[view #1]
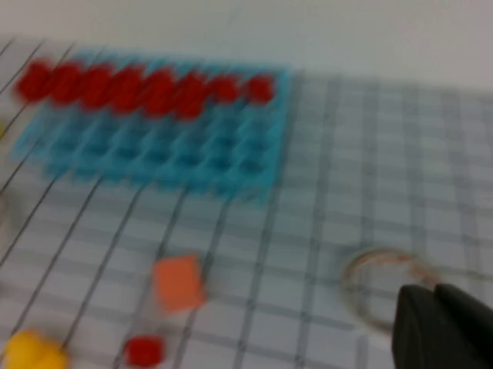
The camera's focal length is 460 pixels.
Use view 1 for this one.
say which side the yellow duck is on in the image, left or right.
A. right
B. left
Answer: B
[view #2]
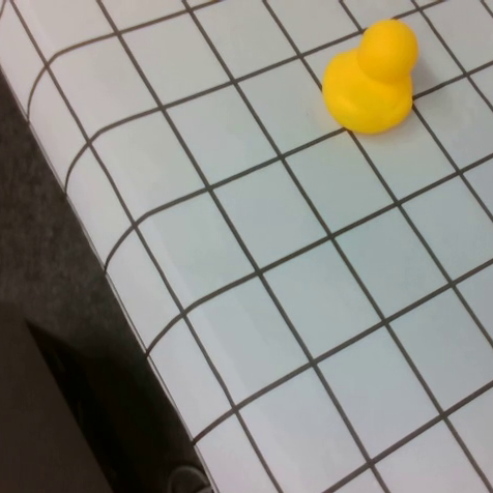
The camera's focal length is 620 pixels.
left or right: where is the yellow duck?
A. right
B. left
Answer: A
